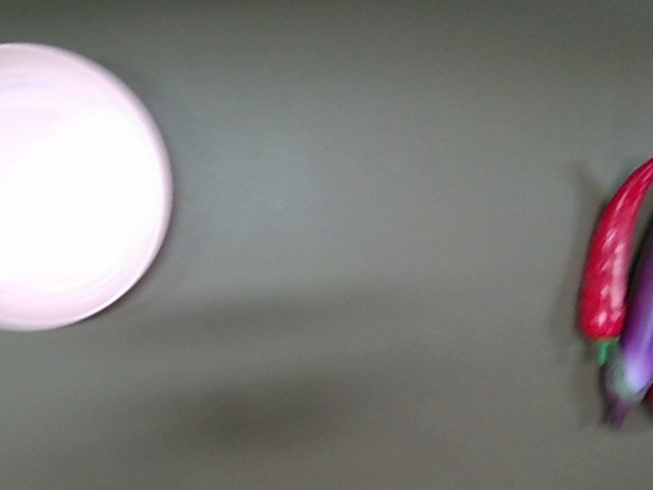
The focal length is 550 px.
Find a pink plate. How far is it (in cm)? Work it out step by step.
Position in the image: (22, 182)
Endpoints: (21, 44), (21, 328)
Size in pixels = 328 - 44 = 284 px
True size: about 20.0 cm
Depth = focal length * true size / size in pixels = 550 * 20.0 / 284 = 38.7 cm
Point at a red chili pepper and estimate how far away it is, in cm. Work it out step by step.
Position in the image: (602, 298)
Endpoints: (590, 337), (643, 164)
Size in pixels = sqrt((643 - 590)^2 + (337 - 164)^2) = 181 px
True size: about 14.4 cm
Depth = focal length * true size / size in pixels = 550 * 14.4 / 181 = 43.8 cm
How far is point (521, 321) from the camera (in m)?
0.467
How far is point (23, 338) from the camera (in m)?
0.425
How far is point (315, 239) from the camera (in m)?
0.439
